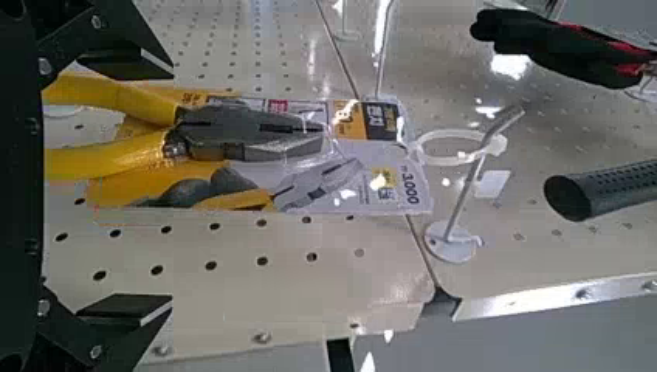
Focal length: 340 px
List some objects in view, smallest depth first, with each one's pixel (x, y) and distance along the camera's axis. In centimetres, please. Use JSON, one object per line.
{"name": "yellow handled pliers", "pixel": [225, 189], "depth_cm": 12.8}
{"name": "yellow handled pliers", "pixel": [230, 129], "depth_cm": 13.4}
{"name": "black tool handle", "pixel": [577, 197], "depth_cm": 14.7}
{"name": "metal display hook", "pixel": [443, 239], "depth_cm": 21.3}
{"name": "black and red glove", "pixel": [574, 51], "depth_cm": 27.5}
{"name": "metal display hook", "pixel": [344, 34], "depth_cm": 45.5}

